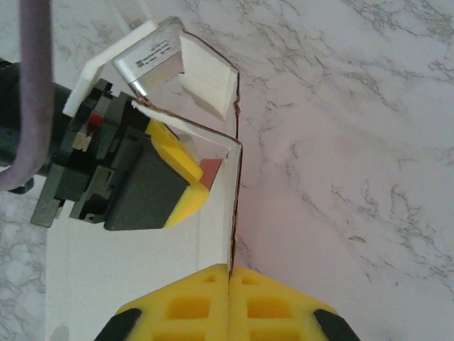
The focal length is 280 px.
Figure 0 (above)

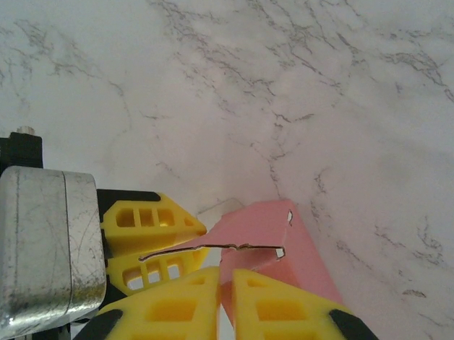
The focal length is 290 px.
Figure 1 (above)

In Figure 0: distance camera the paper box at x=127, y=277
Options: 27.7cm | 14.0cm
27.7cm
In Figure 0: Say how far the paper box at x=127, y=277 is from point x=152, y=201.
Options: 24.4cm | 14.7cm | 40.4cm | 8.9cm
14.7cm
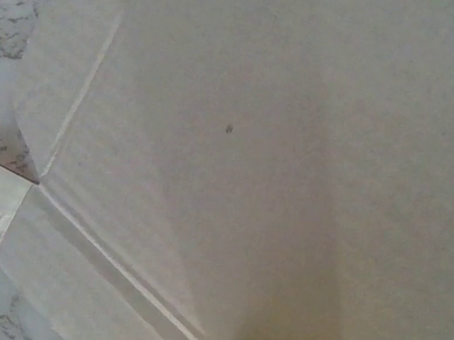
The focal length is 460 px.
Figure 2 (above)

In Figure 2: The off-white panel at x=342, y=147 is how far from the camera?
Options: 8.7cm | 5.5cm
8.7cm
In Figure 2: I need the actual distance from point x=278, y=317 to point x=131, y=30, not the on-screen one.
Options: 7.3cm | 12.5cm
7.3cm
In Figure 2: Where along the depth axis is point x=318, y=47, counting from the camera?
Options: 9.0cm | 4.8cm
9.0cm
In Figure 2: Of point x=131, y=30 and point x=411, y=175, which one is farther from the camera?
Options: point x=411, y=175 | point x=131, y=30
point x=131, y=30
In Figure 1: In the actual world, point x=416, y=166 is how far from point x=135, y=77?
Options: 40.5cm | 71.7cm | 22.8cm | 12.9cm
22.8cm
